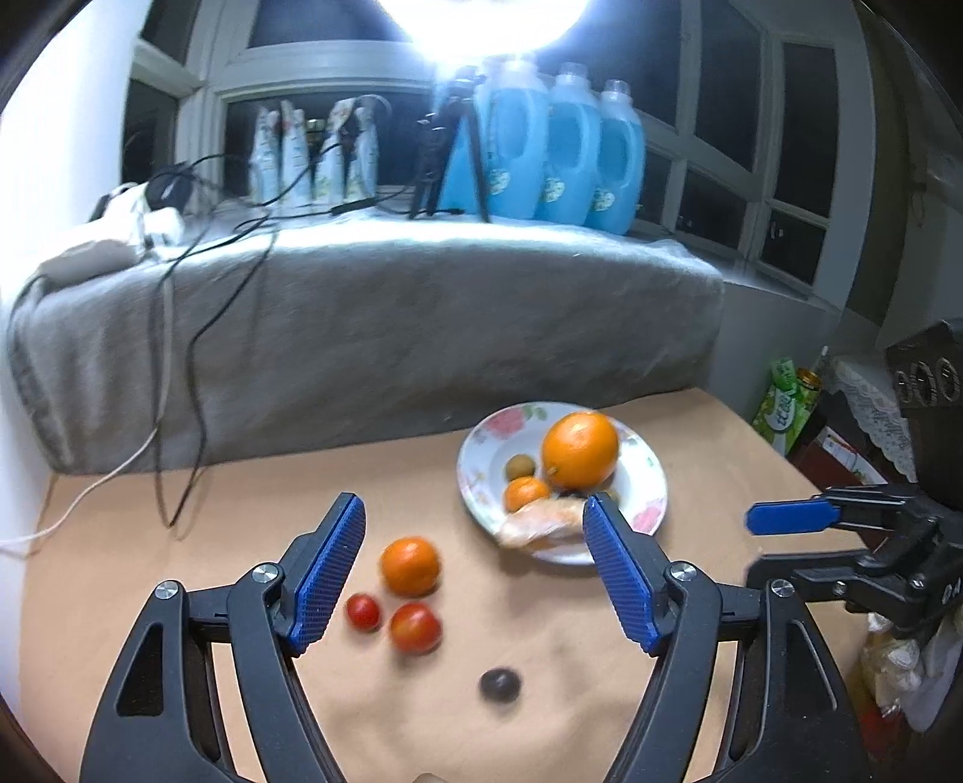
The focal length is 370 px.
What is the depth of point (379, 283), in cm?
26.2
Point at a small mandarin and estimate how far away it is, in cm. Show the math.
Pixel: (525, 492)
Edge pixels: (504, 500), (543, 482)
Apparent size = sqrt((543 - 504)**2 + (500 - 482)**2) = 43 px
Actual size ~ 3.3 cm
Distance = focal length * actual size / apparent size = 370 * 3.3 / 43 = 28.4 cm
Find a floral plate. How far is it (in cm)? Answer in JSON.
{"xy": [648, 477], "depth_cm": 30.2}
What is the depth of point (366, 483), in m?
0.303
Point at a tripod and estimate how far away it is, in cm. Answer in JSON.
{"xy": [447, 145], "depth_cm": 35.2}
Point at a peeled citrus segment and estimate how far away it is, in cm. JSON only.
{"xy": [540, 523], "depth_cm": 22.8}
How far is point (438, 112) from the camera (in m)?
0.322
